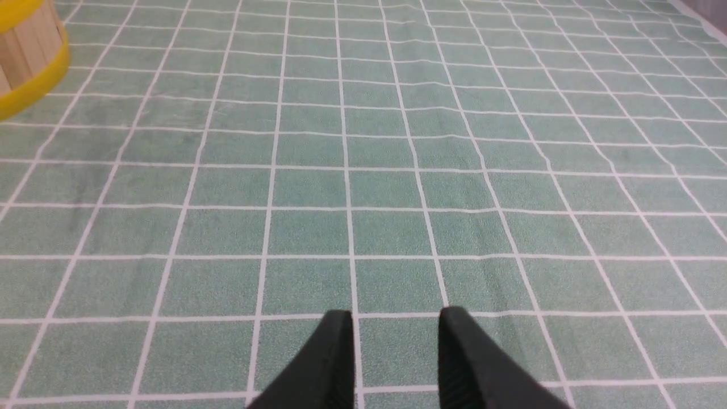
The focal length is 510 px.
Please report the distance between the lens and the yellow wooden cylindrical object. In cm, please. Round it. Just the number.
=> 36
